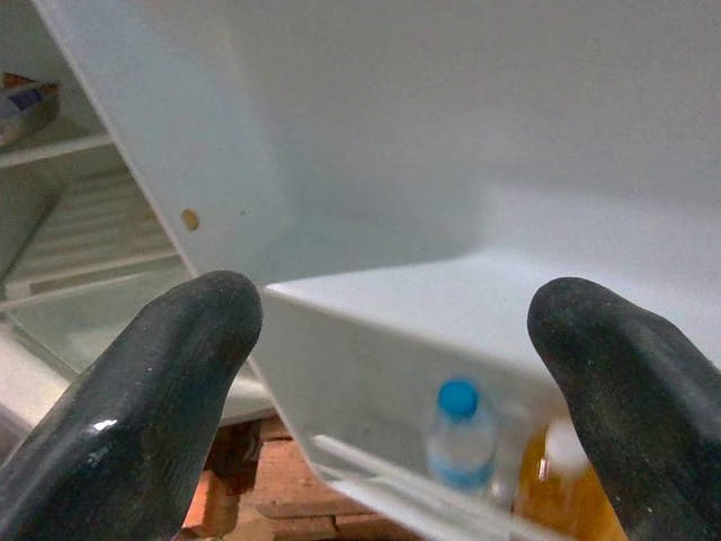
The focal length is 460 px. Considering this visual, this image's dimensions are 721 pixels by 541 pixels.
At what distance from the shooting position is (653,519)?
67mm

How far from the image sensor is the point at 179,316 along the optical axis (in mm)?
73

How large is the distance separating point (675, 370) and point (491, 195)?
0.684ft

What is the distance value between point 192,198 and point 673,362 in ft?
0.884

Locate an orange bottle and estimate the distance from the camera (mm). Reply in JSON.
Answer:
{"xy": [569, 490], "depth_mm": 368}

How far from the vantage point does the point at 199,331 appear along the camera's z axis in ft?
0.240

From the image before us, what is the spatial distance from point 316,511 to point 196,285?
676 mm

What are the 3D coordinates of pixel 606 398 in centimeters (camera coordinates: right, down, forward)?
(4.1, 2.2, 7.8)

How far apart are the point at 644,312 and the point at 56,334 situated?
75.0 centimetres

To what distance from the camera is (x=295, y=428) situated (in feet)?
1.448

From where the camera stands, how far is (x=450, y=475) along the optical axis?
418mm

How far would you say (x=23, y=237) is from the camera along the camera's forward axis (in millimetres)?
658

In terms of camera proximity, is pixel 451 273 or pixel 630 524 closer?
pixel 630 524

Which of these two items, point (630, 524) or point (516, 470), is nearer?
point (630, 524)

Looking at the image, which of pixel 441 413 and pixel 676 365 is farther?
pixel 441 413

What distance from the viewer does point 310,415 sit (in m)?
0.446

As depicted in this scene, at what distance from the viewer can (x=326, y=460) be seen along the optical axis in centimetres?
50.5

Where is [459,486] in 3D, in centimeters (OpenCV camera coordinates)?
(8.7, 20.2, 42.6)

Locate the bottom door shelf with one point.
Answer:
(383, 351)
